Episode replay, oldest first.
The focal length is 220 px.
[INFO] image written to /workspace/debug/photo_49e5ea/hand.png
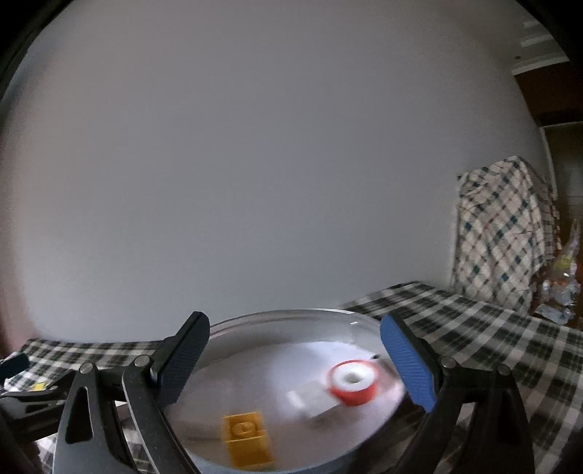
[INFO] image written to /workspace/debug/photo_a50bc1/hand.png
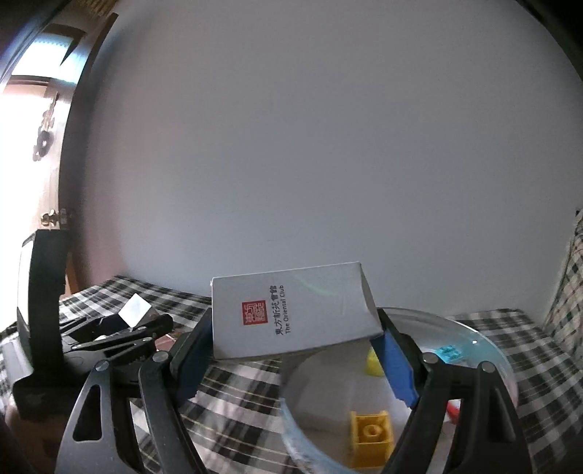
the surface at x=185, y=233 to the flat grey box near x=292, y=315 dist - 44.7 centimeters
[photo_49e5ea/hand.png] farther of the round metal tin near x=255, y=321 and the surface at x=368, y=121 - The surface at x=368, y=121
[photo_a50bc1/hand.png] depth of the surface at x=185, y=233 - 46.4 centimeters
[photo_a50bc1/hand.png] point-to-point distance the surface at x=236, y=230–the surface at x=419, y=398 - 42.1 centimeters
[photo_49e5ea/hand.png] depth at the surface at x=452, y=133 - 53.6 centimeters
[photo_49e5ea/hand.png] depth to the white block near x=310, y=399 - 18.6 centimeters
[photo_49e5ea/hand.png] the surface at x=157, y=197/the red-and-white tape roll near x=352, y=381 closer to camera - The red-and-white tape roll near x=352, y=381
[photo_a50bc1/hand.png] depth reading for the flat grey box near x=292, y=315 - 9.6 centimeters
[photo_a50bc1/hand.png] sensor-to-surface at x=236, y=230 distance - 43.4 centimeters
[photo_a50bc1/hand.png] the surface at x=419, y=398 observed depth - 5.3 centimeters
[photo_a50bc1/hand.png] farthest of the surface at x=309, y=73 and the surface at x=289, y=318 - The surface at x=309, y=73
